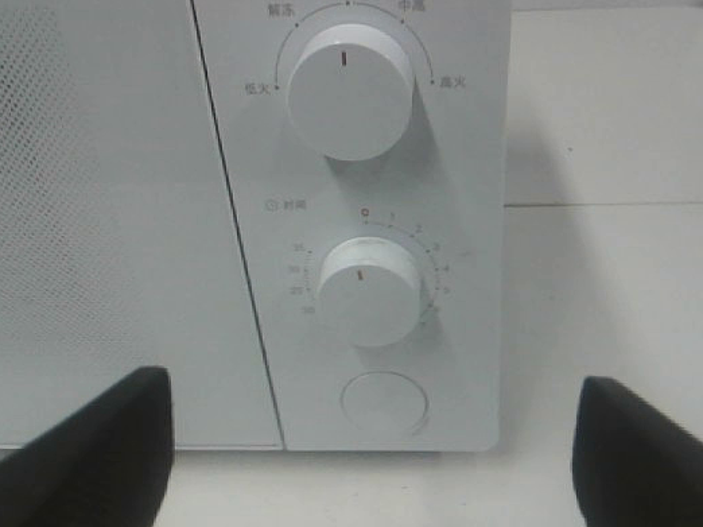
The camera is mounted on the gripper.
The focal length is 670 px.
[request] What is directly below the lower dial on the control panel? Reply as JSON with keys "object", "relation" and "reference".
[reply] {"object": "flat round button", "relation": "below", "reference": "lower dial"}
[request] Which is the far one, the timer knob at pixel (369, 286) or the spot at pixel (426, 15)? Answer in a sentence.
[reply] Of the timer knob at pixel (369, 286) and the spot at pixel (426, 15), the one sitting further away is the timer knob at pixel (369, 286).
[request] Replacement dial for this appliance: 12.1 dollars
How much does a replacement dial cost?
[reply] 12.1 dollars
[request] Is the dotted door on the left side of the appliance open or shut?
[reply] The door is shut.
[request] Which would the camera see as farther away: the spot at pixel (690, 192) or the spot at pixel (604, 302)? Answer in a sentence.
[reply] Given the spot at pixel (690, 192) and the spot at pixel (604, 302), the farther one from the lens is the spot at pixel (690, 192).
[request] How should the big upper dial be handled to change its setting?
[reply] Grip its sides and twist gently
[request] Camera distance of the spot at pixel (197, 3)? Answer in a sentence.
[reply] Measured from the camera, the spot at pixel (197, 3) is 0.199 m away.
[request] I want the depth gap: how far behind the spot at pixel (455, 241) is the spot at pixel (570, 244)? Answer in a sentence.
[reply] The spot at pixel (570, 244) sits deeper in the scene than the spot at pixel (455, 241), by 0.208 m.
